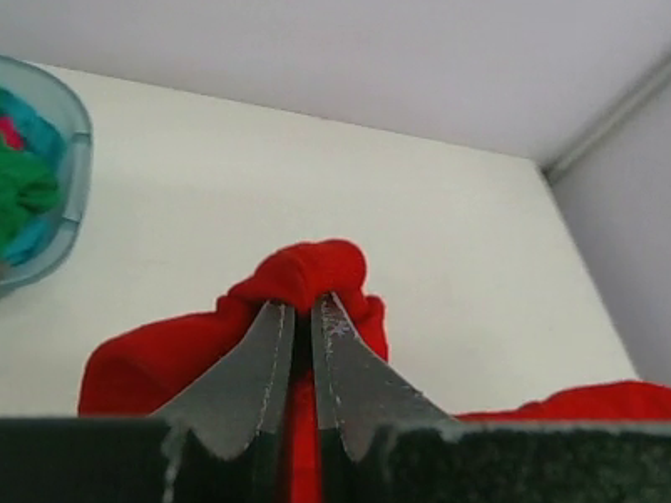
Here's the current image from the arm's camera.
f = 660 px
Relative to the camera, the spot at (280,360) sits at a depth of 4.0 in.
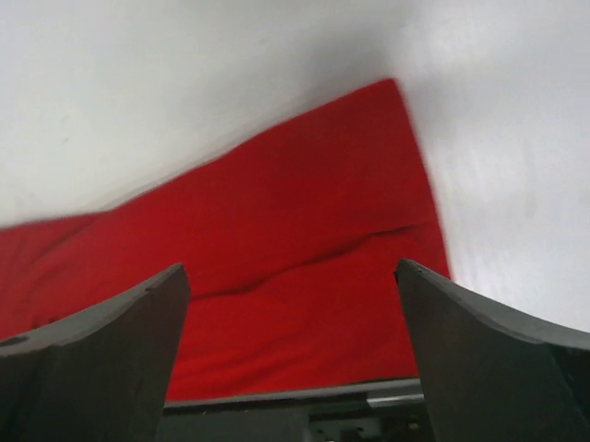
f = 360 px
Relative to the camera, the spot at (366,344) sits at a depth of 11.8 in.
